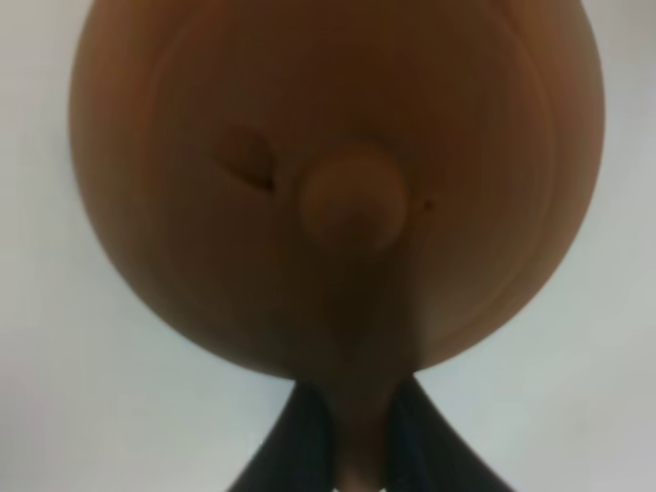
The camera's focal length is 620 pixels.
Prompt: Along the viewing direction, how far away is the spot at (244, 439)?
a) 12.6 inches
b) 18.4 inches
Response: a

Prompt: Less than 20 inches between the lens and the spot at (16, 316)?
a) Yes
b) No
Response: a

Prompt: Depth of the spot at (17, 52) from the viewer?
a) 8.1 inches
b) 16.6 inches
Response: a

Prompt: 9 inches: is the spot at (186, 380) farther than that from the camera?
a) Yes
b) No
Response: a

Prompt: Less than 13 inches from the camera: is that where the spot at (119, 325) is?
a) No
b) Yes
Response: b

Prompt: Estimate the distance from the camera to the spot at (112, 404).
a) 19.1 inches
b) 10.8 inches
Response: b

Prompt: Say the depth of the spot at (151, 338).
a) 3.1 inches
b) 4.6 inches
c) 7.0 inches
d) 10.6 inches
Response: d

